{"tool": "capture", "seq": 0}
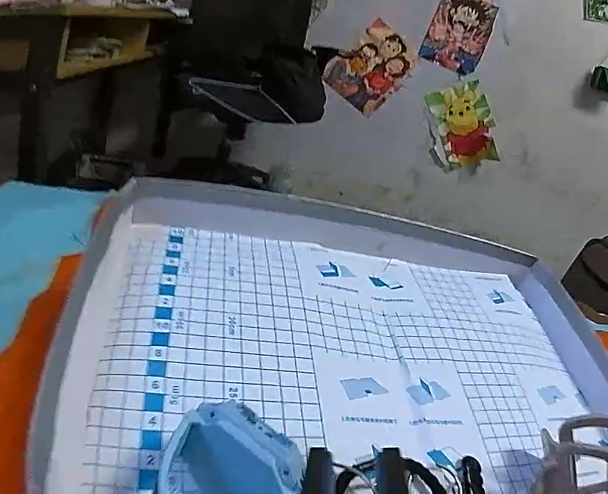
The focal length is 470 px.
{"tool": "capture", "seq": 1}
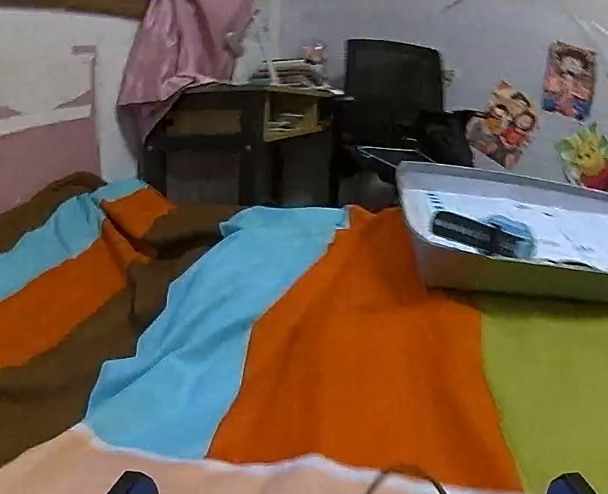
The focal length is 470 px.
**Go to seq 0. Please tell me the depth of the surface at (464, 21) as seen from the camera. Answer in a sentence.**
The surface at (464, 21) appears at a camera distance of 5.7 feet.

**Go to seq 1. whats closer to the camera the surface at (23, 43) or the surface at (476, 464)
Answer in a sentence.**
Of the two, the surface at (23, 43) and the surface at (476, 464), the one nearest the camera is the surface at (476, 464).

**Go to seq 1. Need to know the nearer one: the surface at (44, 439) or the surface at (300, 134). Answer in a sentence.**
Looking at the surface at (44, 439) and the surface at (300, 134), what sits nearer the lens is the surface at (44, 439).

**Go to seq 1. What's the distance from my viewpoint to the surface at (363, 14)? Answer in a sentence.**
The z-distance from the camera to the surface at (363, 14) is 6.7 feet.

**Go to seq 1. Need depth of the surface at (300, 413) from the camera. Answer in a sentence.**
The estimated depth of the surface at (300, 413) from the camera is 0.9 feet.

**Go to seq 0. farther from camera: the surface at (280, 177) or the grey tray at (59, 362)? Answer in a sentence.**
Checking the surface at (280, 177) against the grey tray at (59, 362), the farther from the camera turns out to be the surface at (280, 177).

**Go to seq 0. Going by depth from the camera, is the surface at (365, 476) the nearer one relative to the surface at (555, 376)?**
yep

